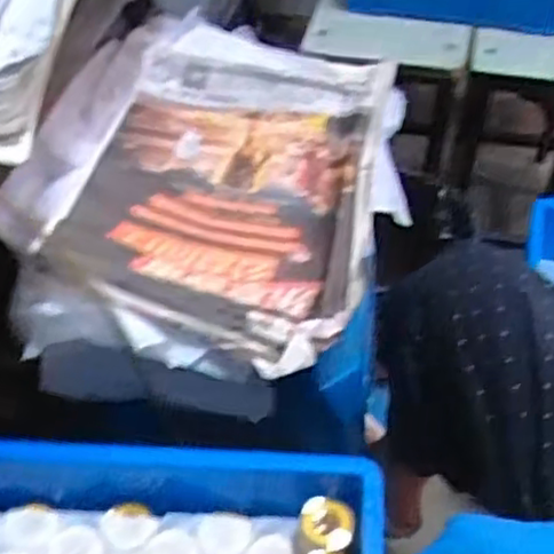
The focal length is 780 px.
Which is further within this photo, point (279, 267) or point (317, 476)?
point (279, 267)

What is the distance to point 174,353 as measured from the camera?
0.592 meters

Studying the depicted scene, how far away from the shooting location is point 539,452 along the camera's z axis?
1.739 feet

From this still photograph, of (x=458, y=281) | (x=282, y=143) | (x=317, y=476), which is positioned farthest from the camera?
(x=282, y=143)

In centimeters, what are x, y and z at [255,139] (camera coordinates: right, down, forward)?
(-2.1, -13.4, 79.2)

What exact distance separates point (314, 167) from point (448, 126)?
81.0cm

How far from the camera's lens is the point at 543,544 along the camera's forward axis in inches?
14.14

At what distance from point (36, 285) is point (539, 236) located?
2.504ft

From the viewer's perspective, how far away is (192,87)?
0.823 meters

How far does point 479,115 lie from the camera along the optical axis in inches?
58.75

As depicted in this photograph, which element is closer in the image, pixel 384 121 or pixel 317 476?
pixel 317 476

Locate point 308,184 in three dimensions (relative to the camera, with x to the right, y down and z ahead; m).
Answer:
(0.030, -0.085, 0.755)

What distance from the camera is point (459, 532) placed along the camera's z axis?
0.374 meters

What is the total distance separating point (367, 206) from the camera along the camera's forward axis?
73.4 centimetres

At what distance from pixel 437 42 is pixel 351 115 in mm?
412

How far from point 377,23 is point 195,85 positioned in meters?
0.448

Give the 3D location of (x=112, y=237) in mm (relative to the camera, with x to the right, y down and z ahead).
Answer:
(-134, -31, 641)

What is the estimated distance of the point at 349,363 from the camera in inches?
29.15

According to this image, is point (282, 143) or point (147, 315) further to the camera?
point (282, 143)

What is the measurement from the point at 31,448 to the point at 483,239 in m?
0.828

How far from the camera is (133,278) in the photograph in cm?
60.0

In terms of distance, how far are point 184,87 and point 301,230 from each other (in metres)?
0.216

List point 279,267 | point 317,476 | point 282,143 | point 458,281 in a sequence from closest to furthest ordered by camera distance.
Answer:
1. point 317,476
2. point 458,281
3. point 279,267
4. point 282,143
